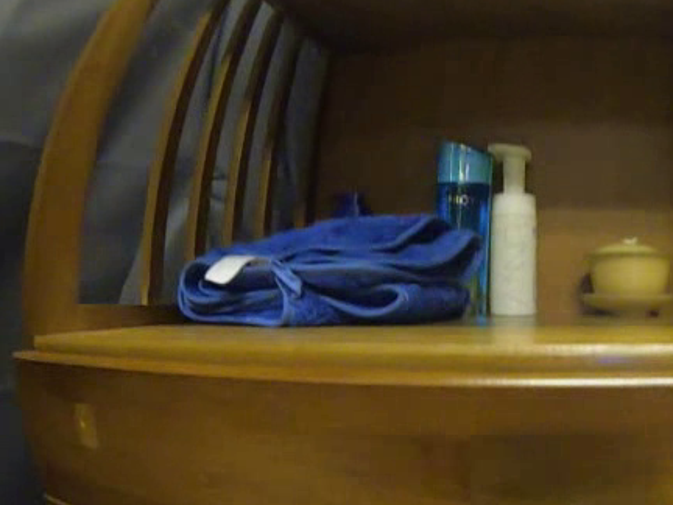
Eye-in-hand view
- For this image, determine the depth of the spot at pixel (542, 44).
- 53.8 centimeters
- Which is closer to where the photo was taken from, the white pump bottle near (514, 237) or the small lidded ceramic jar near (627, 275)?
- the small lidded ceramic jar
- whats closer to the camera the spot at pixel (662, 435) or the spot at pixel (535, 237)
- the spot at pixel (662, 435)
